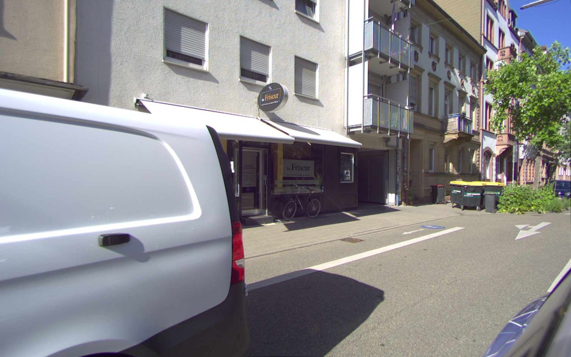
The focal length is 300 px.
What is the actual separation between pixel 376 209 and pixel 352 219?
117 inches

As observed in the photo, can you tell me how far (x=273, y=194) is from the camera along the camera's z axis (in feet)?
31.8

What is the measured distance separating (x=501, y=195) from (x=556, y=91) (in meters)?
4.92

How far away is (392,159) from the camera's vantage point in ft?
49.2

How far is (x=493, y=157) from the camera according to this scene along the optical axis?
992 inches

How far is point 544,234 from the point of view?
7917mm

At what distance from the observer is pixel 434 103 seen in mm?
18095

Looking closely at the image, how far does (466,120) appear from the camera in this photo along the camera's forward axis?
18.3 m

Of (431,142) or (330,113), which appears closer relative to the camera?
(330,113)

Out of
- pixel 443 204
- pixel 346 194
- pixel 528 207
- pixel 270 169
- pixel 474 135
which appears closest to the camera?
pixel 270 169

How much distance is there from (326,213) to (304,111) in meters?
3.79

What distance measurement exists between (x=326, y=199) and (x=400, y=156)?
19.2ft

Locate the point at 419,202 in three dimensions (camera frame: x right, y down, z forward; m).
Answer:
(7.49, 1.42, 16.05)

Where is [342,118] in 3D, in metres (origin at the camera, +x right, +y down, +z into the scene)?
(2.46, -2.20, 12.00)

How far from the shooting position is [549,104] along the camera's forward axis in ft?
48.2

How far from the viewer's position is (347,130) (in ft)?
39.2

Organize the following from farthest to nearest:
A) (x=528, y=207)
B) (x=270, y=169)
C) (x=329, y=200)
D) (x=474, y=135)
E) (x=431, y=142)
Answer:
1. (x=474, y=135)
2. (x=431, y=142)
3. (x=528, y=207)
4. (x=329, y=200)
5. (x=270, y=169)

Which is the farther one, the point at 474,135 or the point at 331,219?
the point at 474,135

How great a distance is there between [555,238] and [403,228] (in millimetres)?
3559

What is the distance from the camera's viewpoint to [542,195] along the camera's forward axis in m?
13.8

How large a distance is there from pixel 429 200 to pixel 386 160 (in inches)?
163

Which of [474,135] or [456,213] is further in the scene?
[474,135]

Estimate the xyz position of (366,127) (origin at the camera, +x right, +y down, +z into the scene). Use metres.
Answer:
(3.29, -1.80, 11.51)
